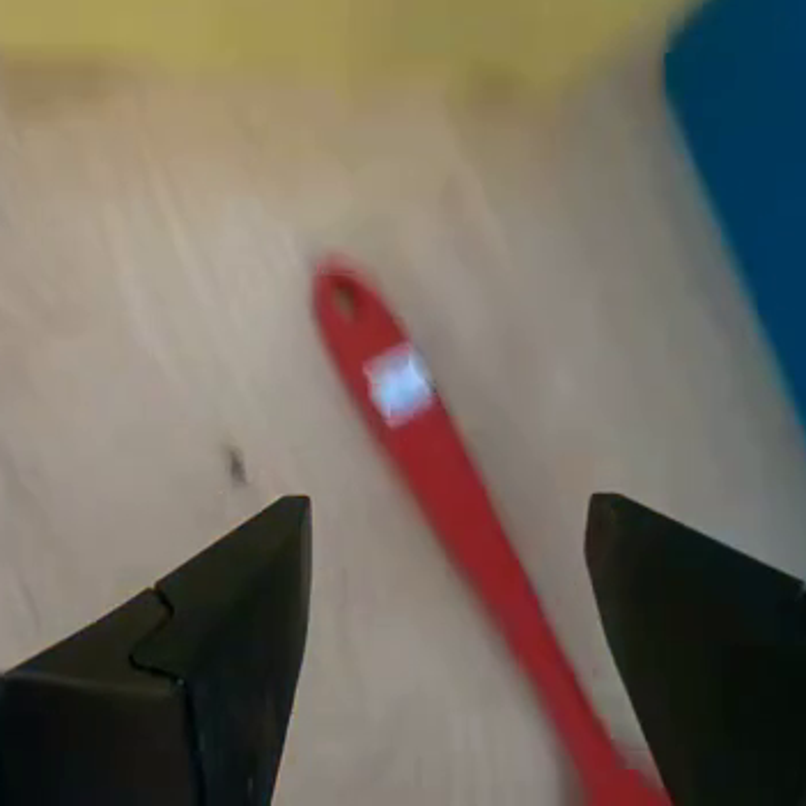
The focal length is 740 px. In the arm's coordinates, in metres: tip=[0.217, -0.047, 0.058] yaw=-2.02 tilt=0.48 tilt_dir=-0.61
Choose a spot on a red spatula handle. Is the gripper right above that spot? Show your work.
Red spatula handle: pixel (432, 476)
Where the gripper would land: (395, 506)
Offset right in the picture ≈ 0.008 m
Offset up in the picture ≈ 0.007 m
Picture right, in the arm's axes = (cos(yaw), sin(yaw)) = (cos(-2.02), sin(-2.02)) = (-0.434, -0.901)
Picture up, in the arm's axes = (-sin(yaw), cos(yaw)) = (0.901, -0.434)
Move = offset right × picture right + offset up × picture up = 0.008 × (-0.434, -0.901) + 0.007 × (0.901, -0.434) = (0.003, -0.010) m
Target = tip + move = (0.217, -0.047) + (0.003, -0.010) = (0.220, -0.057) m
Length of the move = √(0.003² + (-0.010)²) = 0.010 m
Lined up (within 0.02 m)? 0.010 < 0.02, so yes
